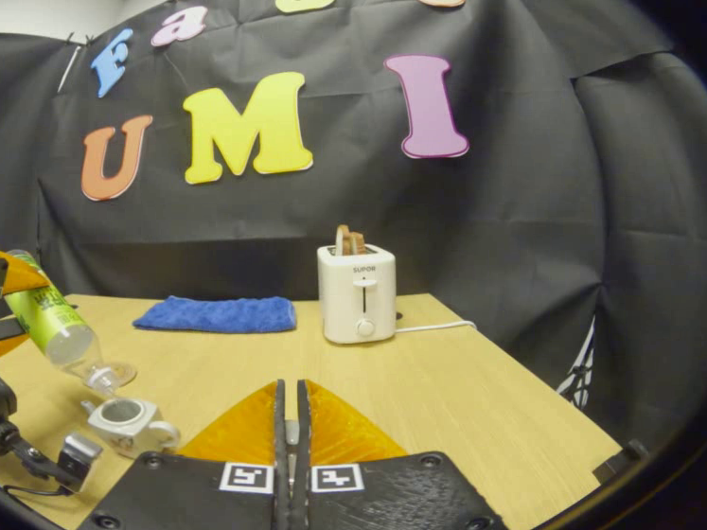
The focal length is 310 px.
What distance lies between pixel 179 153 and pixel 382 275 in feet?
2.229

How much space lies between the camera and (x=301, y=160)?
2.225 ft

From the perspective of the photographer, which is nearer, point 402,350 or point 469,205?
point 402,350

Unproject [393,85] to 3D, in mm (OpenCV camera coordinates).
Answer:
(118, -478, 599)

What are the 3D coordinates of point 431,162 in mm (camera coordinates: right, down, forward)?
(186, -259, 637)

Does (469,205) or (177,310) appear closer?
(177,310)

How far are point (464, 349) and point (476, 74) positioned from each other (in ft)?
2.300

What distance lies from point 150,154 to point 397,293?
842 mm

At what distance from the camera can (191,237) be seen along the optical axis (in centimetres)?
70.7

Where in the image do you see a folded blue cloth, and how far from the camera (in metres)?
[217,313], 0.606 metres

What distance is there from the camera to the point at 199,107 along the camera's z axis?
66.8 centimetres

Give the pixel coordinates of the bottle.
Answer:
(58, 330)

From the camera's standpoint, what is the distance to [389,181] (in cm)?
66.3

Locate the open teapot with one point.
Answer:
(123, 420)

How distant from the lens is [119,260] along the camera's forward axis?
28.13 inches

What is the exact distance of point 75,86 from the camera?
0.627 m

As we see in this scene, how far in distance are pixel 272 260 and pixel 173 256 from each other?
0.936ft

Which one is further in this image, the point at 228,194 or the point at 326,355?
the point at 228,194

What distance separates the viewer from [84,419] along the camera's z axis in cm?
20.1

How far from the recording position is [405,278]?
2.445 ft

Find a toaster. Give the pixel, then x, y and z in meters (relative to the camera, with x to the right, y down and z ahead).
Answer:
[355,292], at (0.004, 0.051, 0.485)
